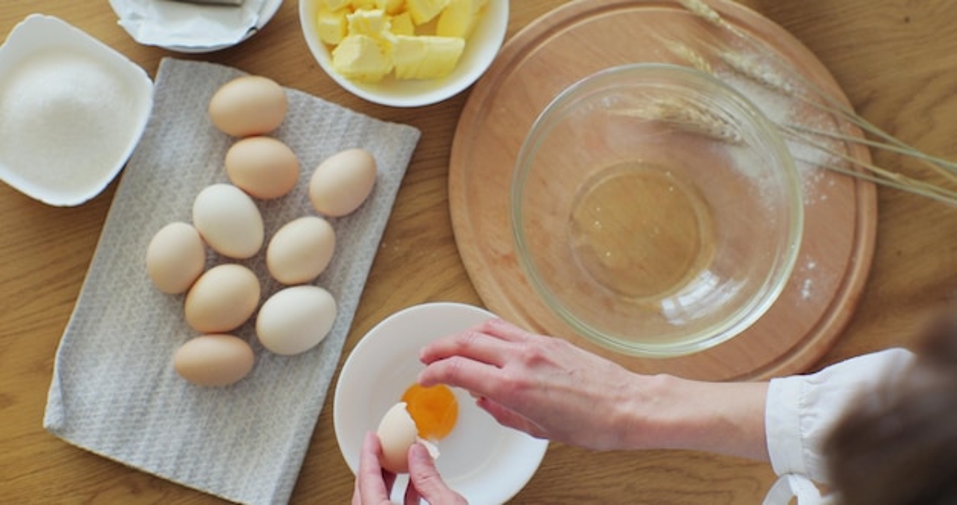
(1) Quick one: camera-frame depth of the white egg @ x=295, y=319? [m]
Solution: 0.948
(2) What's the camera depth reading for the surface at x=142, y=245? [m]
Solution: 0.978
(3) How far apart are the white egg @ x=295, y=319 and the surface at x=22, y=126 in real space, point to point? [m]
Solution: 0.230
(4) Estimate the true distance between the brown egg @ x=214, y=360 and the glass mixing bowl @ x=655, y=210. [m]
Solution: 0.328
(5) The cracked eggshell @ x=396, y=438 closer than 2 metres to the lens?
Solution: Yes.
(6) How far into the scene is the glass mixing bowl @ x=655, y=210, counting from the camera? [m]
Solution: 1.001
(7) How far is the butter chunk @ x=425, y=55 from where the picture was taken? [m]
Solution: 0.961
